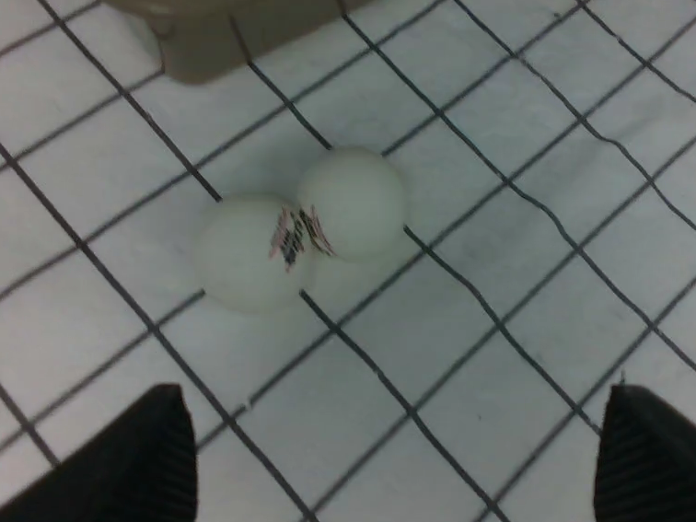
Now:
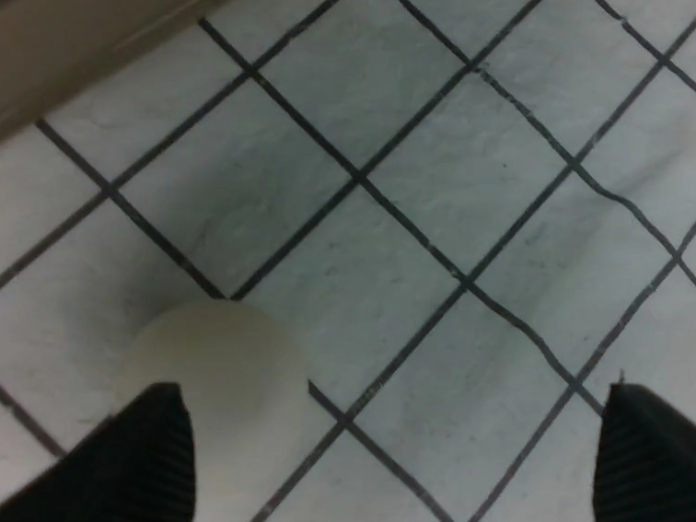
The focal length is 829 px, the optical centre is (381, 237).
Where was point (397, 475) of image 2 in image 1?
[458, 284]
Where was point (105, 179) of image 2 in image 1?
[286, 98]
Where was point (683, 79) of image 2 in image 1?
[659, 76]
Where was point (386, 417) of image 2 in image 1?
[453, 250]
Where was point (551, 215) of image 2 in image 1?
[565, 148]
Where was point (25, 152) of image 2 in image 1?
[241, 79]
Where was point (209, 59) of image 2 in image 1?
[349, 37]
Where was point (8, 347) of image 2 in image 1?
[228, 182]
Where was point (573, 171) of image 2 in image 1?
[580, 123]
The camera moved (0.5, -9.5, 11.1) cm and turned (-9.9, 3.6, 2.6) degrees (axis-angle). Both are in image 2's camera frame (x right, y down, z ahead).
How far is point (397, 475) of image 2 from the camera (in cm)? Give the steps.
Match in image 1: (458, 284)
Lens distortion: small
Corrected for the turn = (458, 284) rotated by (9.9, -3.6, -2.6) degrees = (405, 138)
Parallax in y = 138 - 475 = -337 px
Pixels from centre = 138 - 237 = -99 px
Depth = (focal length * move down - pixels from centre * move ahead) / parallax = (829 * (-9.5) - (-99) * 11.1) / (-337) = (-7875.5 - (-1098.9)) / (-337) = -6776.6 / (-337) = 20.1 cm
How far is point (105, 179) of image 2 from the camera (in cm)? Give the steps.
Match in image 1: (286, 98)
Lens distortion: small
Corrected for the turn = (286, 98) rotated by (9.9, -3.6, -2.6) degrees = (217, -51)
Parallax in y = -51 - 179 = -230 px
Pixels from centre = -51 - 237 = -288 px
Depth = (focal length * move down - pixels from centre * move ahead) / parallax = (829 * (-9.5) - (-288) * 11.1) / (-230) = (-7875.5 - (-3196.8)) / (-230) = -4678.7 / (-230) = 20.3 cm
